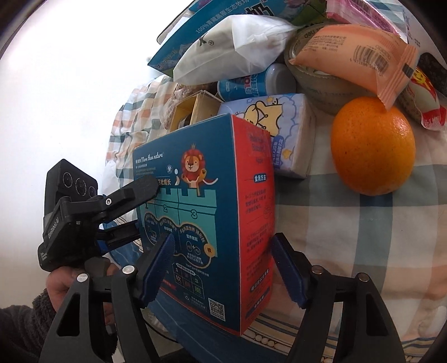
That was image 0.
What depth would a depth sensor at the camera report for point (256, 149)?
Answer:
97 mm
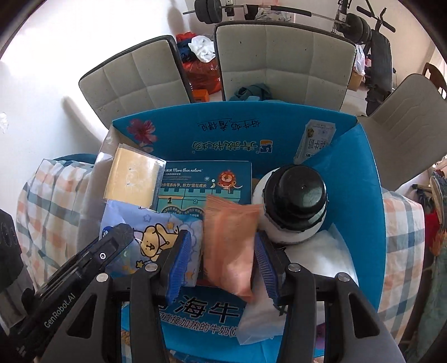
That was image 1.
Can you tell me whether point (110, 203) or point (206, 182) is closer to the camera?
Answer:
point (110, 203)
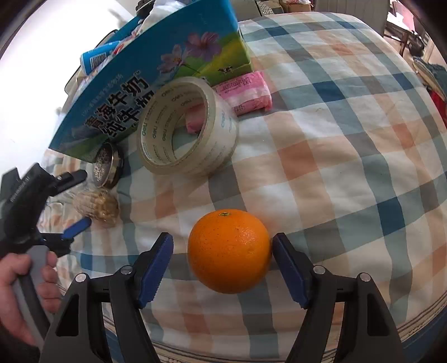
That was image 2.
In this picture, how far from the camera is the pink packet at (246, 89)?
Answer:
157 mm
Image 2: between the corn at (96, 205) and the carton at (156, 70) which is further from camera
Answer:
the corn
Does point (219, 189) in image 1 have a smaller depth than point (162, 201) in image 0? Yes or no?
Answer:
no
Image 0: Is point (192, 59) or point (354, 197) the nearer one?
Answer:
point (354, 197)
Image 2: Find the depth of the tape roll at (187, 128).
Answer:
175 mm
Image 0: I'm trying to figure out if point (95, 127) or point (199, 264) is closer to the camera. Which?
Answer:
point (199, 264)
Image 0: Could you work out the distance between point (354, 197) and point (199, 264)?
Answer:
125 mm
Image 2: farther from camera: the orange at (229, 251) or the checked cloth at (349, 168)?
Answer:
the checked cloth
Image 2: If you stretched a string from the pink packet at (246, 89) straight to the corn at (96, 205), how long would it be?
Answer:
247 mm
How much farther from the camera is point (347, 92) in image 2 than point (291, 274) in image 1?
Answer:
59 mm
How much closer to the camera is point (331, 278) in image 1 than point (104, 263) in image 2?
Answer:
148 mm
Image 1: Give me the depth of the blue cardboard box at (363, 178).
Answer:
135 mm
